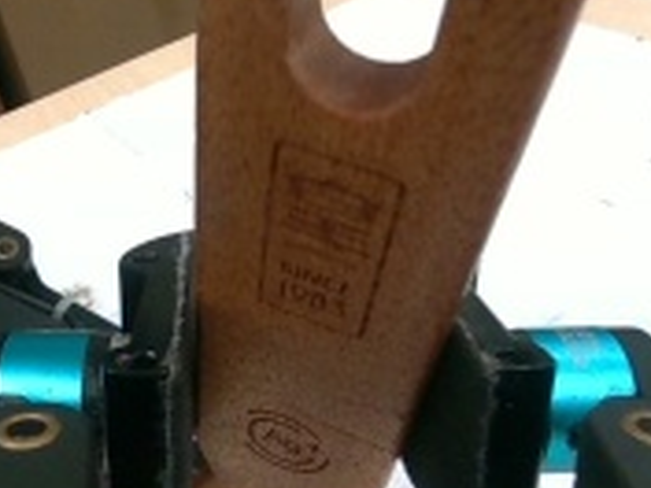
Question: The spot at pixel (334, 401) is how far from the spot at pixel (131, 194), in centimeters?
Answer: My estimate is 34.0 centimeters.

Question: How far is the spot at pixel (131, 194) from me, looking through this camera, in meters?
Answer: The spot at pixel (131, 194) sits about 0.414 meters away.

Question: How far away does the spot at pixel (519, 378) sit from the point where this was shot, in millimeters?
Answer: That's 80 millimeters.

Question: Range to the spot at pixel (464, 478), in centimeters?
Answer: 8.6 centimeters from the camera.

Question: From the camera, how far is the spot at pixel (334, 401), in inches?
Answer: It's about 3.7 inches away.

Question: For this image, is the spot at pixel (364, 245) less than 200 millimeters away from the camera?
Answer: Yes.

